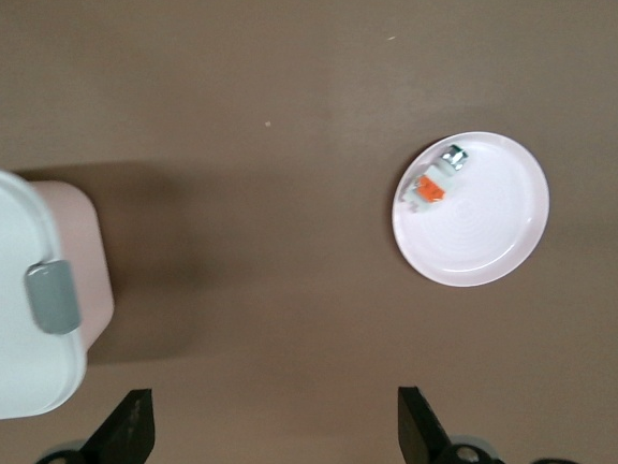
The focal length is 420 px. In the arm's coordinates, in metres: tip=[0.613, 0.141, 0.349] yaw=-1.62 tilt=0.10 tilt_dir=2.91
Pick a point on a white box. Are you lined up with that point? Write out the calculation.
White box: at (0, 306)
Going straight down, the gripper lands at: (296, 231)
Error right in the picture ≈ -0.263 m
Error up in the picture ≈ -0.038 m
Picture right, in the arm's axes = (cos(yaw), sin(yaw)) = (cos(-1.62), sin(-1.62)) = (-0.049, -0.999)
Picture up, in the arm's axes = (-sin(yaw), cos(yaw)) = (0.999, -0.049)
Move = error right × picture right + error up × picture up = -0.263 × (-0.049, -0.999) + (-0.038) × (0.999, -0.049) = (-0.025, 0.265) m
Goal = tip + move = (0.613, 0.141) + (-0.025, 0.265) = (0.588, 0.406) m
Length of the move = √((-0.025)² + 0.265²) = 0.266 m
Lined up (within 0.02 m)? 0.266 ≥ 0.02, so no
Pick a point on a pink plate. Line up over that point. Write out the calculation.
Pink plate: at (495, 228)
Going straight down, the gripper lands at: (296, 231)
Error right in the picture ≈ 0.245 m
Error up in the picture ≈ 0.002 m
Picture right, in the arm's axes = (cos(yaw), sin(yaw)) = (cos(-1.62), sin(-1.62)) = (-0.049, -0.999)
Picture up, in the arm's axes = (-sin(yaw), cos(yaw)) = (0.999, -0.049)
Move = error right × picture right + error up × picture up = 0.245 × (-0.049, -0.999) + 0.002 × (0.999, -0.049) = (-0.010, -0.245) m
Goal = tip + move = (0.613, 0.141) + (-0.010, -0.245) = (0.603, -0.104) m
Length of the move = √((-0.010)² + (-0.245)²) = 0.245 m
Lined up before the move (within 0.02 m)? 0.245 ≥ 0.02, so no
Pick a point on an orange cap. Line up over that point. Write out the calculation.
Orange cap: at (431, 185)
Going straight down, the gripper lands at: (296, 231)
Error right in the picture ≈ 0.155 m
Error up in the picture ≈ 0.058 m
Picture right, in the arm's axes = (cos(yaw), sin(yaw)) = (cos(-1.62), sin(-1.62)) = (-0.049, -0.999)
Picture up, in the arm's axes = (-sin(yaw), cos(yaw)) = (0.999, -0.049)
Move = error right × picture right + error up × picture up = 0.155 × (-0.049, -0.999) + 0.058 × (0.999, -0.049) = (0.050, -0.158) m
Goal = tip + move = (0.613, 0.141) + (0.050, -0.158) = (0.663, -0.017) m
Length of the move = √(0.050² + (-0.158)²) = 0.166 m
Lined up before the move (within 0.02 m)? 0.166 ≥ 0.02, so no
